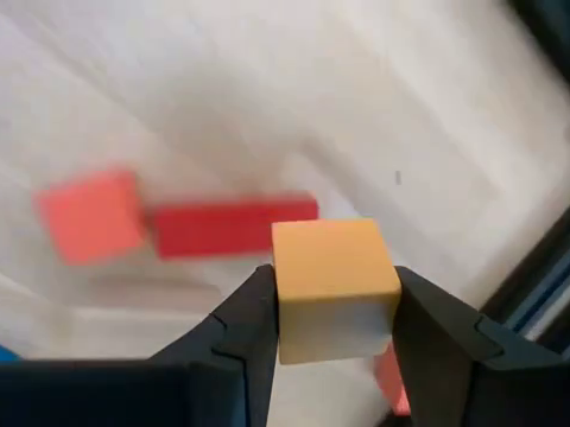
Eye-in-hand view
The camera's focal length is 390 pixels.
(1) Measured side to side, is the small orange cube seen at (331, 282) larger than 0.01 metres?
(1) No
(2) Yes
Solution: (2)
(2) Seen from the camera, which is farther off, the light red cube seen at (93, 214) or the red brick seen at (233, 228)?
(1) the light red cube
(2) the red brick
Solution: (2)
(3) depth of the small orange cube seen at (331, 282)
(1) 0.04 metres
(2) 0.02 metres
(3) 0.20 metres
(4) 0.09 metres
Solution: (4)
